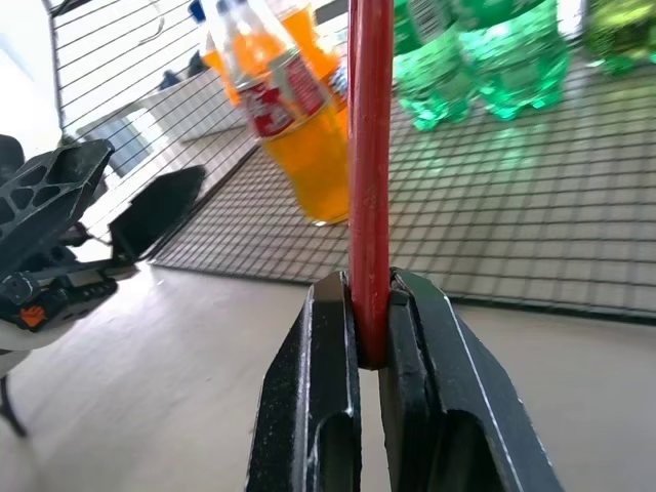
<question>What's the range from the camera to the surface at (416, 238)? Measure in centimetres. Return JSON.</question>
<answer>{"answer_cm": 24.0}</answer>
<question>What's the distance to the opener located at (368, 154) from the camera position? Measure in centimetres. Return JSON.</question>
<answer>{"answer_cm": 7.5}</answer>
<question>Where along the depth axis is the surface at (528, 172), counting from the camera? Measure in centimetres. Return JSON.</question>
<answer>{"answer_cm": 23.6}</answer>
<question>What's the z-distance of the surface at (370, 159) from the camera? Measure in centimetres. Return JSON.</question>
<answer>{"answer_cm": 7.5}</answer>
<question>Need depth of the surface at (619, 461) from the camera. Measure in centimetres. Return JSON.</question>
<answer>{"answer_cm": 12.3}</answer>
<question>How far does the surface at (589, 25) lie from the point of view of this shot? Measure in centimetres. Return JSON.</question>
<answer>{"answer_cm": 24.7}</answer>
